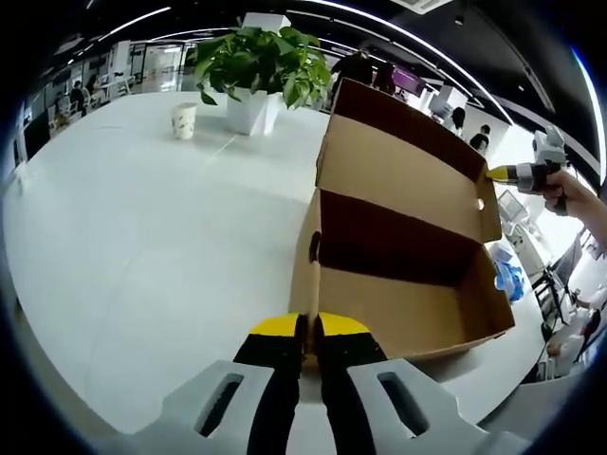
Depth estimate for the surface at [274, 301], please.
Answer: 19.6 centimeters
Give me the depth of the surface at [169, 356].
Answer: 11.8 centimeters
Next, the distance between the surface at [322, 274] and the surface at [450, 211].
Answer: 19.8 centimeters
